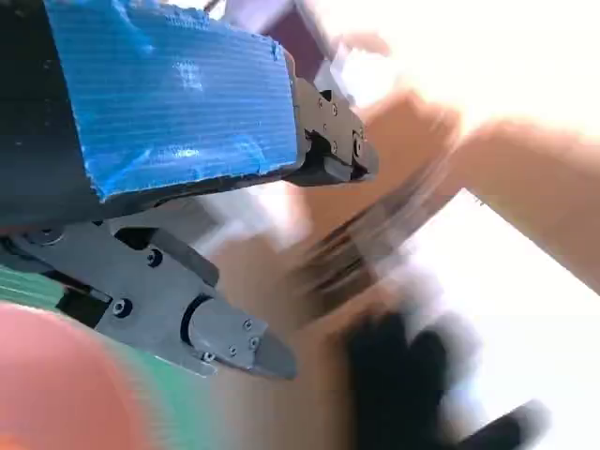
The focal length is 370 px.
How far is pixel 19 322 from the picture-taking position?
24.5 cm

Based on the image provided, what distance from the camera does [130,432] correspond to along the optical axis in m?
0.272

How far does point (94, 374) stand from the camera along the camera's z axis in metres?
0.276

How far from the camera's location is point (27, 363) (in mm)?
259

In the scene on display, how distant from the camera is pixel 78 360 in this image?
0.894 feet

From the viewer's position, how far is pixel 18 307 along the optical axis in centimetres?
24.3

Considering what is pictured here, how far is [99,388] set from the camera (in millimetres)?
277

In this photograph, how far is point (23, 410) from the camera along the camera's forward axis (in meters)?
0.266

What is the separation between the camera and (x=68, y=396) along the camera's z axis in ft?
0.892
